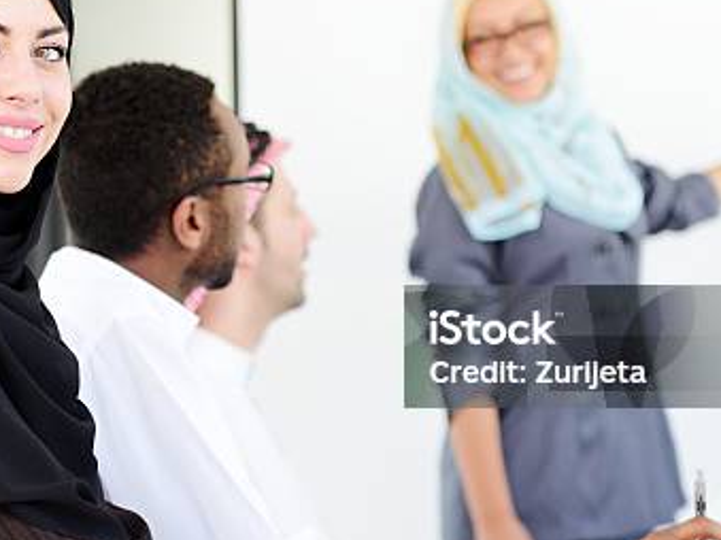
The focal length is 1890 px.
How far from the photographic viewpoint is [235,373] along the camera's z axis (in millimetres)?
3778

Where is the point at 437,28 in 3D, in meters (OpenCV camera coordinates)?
(0.17, -0.54, 4.24)

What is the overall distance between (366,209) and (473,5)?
518 millimetres

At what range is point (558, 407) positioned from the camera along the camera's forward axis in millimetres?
4139

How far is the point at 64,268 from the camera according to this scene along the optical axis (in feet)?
8.42

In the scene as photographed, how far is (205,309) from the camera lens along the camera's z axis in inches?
153

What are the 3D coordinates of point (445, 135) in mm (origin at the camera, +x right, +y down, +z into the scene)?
(191, -303, 4240)

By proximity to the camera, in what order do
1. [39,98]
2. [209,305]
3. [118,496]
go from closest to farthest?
[39,98], [118,496], [209,305]

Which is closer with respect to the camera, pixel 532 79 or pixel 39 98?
pixel 39 98

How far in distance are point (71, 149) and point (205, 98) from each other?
206 mm

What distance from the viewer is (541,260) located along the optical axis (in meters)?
4.20

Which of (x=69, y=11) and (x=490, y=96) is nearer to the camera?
(x=69, y=11)

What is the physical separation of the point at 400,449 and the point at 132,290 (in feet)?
5.69

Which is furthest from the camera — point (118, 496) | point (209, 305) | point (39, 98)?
point (209, 305)

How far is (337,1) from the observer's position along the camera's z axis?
4267 millimetres

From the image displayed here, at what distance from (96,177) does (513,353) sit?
1706 millimetres

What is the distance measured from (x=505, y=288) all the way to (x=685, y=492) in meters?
0.58

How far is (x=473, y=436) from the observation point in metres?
4.14

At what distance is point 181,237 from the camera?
8.68 feet

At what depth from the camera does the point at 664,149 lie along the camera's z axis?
13.8 ft

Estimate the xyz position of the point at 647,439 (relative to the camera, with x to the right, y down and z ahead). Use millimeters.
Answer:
(618, 363, 4118)

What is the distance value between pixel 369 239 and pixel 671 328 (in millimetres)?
689

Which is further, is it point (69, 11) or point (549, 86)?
point (549, 86)
